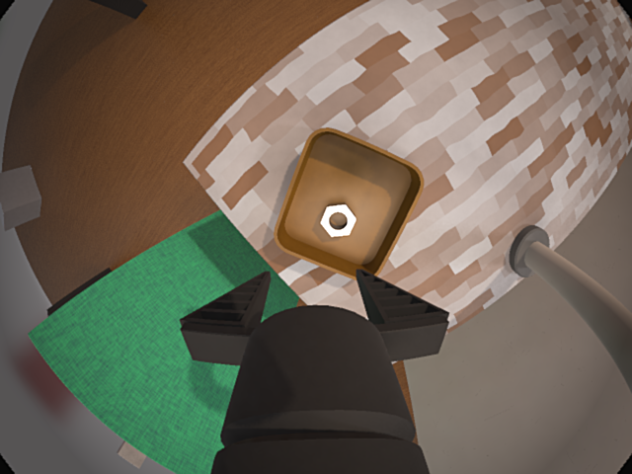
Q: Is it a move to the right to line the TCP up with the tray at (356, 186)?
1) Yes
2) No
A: 1) Yes
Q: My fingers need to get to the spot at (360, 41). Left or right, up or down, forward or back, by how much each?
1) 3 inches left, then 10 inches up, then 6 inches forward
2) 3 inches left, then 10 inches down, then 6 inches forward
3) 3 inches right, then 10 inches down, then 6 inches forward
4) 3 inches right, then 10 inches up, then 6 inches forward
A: 4) 3 inches right, then 10 inches up, then 6 inches forward
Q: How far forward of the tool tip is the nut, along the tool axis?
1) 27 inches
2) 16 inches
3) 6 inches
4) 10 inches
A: 3) 6 inches
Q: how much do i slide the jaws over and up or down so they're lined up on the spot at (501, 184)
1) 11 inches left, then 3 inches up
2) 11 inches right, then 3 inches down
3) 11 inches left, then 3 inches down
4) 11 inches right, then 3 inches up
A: 4) 11 inches right, then 3 inches up
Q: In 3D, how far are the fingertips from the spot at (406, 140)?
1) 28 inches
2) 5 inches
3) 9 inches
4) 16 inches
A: 3) 9 inches
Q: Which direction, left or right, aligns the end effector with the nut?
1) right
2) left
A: 1) right
